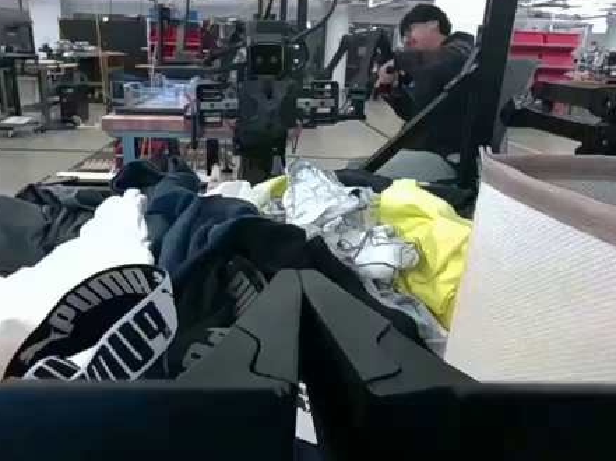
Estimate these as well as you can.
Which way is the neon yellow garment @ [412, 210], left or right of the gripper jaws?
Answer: I'm going with right.
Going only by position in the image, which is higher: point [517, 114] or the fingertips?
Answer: Point [517, 114] is higher in the image.
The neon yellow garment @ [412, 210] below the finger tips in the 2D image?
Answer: No.
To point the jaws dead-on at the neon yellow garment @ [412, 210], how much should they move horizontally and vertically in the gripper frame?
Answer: It's 14.6 cm to the right and 10.2 cm down.
